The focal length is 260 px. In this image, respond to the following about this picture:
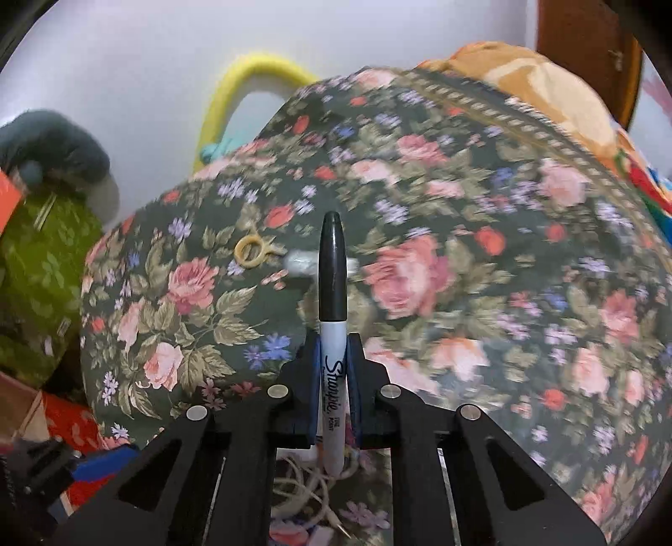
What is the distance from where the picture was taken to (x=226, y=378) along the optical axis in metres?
0.129

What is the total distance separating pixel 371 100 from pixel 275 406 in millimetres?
334

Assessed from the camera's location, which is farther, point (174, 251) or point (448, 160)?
point (448, 160)

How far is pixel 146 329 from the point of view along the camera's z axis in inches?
6.12

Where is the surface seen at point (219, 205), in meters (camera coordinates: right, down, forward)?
(-0.095, -0.064, 0.208)

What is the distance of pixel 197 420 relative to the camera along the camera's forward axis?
6.1 centimetres

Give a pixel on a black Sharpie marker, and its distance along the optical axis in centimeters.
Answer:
(332,269), 12.6 centimeters

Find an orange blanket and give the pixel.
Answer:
[534,84]

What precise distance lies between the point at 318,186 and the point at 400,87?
0.207 metres

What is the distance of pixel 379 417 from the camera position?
0.230 feet

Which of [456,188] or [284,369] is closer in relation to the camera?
[284,369]

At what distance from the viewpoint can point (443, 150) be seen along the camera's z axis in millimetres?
240

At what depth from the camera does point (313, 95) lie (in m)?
0.278

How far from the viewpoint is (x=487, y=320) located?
0.151 metres

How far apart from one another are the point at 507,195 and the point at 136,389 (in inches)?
13.56

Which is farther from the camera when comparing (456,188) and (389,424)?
(456,188)

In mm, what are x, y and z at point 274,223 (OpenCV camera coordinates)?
(-42, -43, 199)

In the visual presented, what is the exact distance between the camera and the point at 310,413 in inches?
2.79

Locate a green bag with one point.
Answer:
[38,261]

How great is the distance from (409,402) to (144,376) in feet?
0.523
